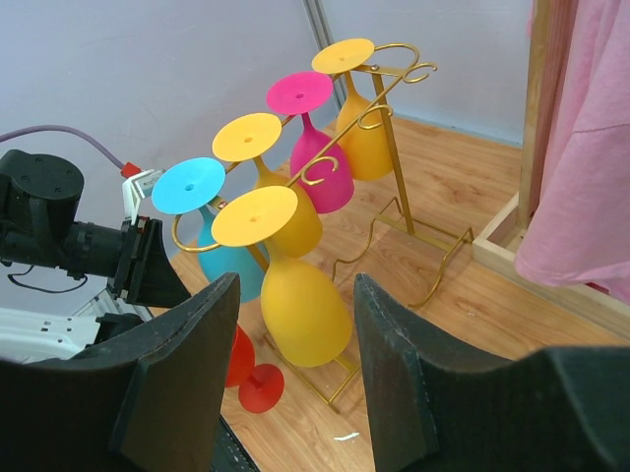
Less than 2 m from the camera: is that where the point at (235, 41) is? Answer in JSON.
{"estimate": true}
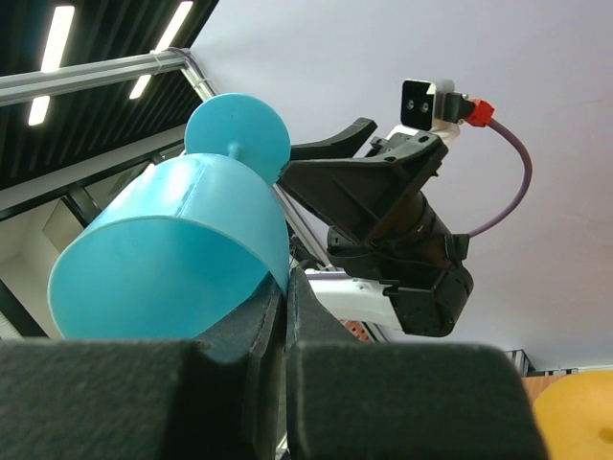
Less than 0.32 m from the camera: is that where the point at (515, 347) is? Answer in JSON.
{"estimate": false}
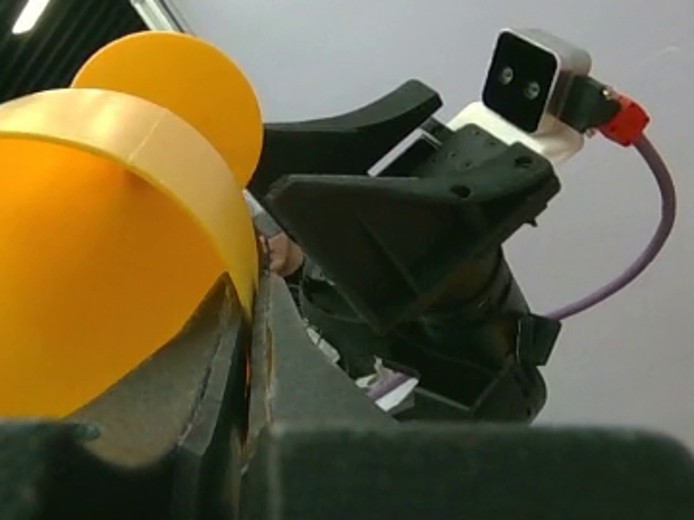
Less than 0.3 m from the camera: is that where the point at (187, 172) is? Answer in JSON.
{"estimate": true}
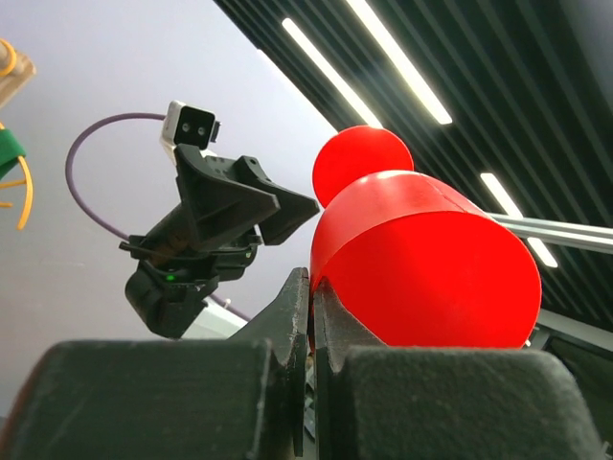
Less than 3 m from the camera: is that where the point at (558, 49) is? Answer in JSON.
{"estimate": true}
